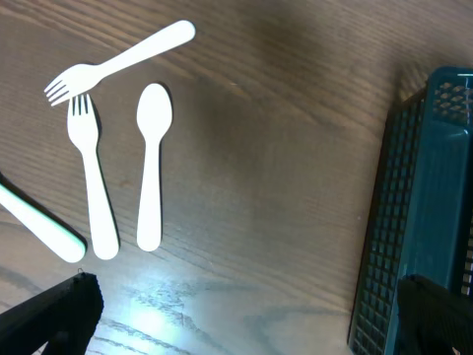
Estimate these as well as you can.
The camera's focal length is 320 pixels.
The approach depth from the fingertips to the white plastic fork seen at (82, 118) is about 0.23 metres.
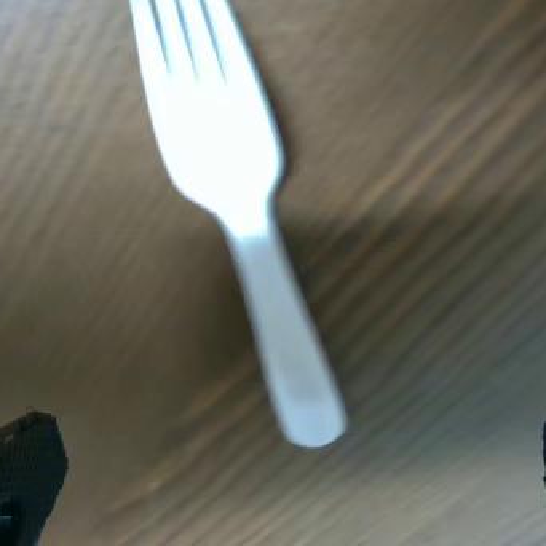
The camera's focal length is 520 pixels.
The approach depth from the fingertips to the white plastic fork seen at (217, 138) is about 0.06 metres.
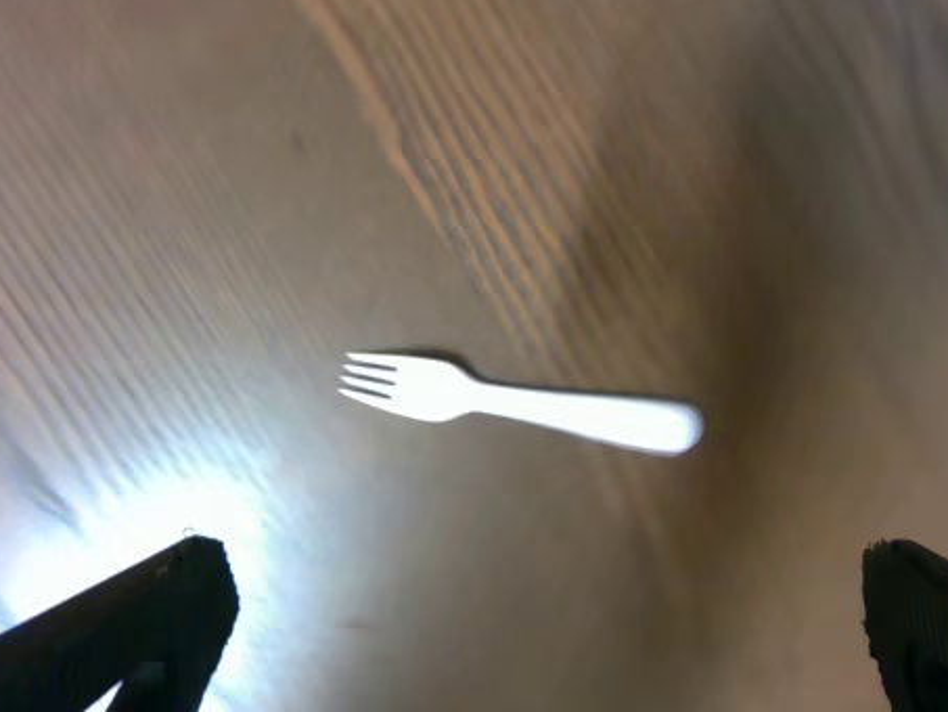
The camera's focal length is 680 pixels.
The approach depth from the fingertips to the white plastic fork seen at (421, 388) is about 0.19 metres.
